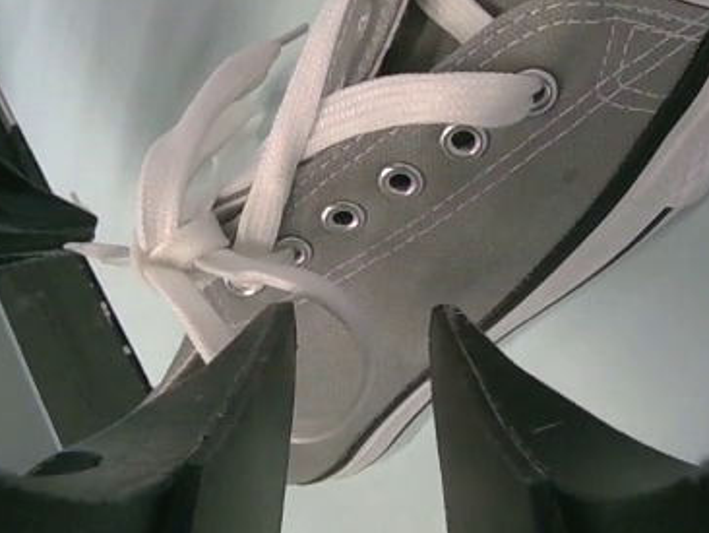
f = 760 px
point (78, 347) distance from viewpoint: 43.4 cm.
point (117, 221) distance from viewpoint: 38.2 cm.
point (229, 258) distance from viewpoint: 16.6 cm.
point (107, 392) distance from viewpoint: 41.3 cm.
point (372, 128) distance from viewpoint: 14.8 cm.
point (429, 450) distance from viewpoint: 24.1 cm.
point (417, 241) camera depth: 16.9 cm.
